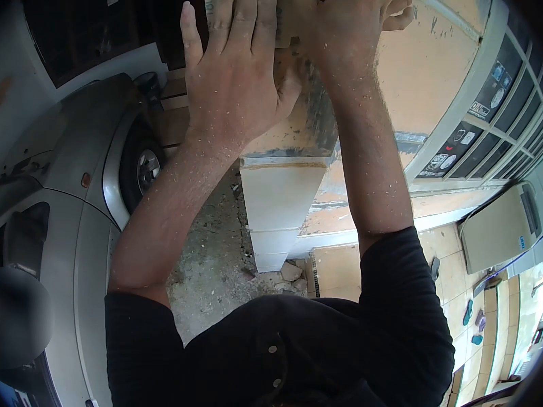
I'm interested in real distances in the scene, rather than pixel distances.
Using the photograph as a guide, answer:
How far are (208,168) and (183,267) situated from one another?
150.5 centimetres

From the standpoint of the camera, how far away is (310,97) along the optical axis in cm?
23.6

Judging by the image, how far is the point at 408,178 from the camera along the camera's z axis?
605 millimetres

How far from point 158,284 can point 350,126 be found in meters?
0.305

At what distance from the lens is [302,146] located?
12.65 inches

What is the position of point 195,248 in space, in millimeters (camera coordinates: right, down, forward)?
(-586, 348, 1511)

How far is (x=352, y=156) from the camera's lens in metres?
0.210

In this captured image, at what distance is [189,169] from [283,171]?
0.212m

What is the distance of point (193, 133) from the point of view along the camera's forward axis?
7.15 inches

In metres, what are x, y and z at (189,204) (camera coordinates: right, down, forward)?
(-0.086, 0.001, 0.206)

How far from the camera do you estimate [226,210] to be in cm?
165.2

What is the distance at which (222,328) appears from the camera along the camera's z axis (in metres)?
0.329

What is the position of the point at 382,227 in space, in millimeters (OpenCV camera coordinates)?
(152, 33, 255)

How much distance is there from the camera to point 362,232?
30.0 cm

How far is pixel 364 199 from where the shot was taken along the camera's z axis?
0.245 meters
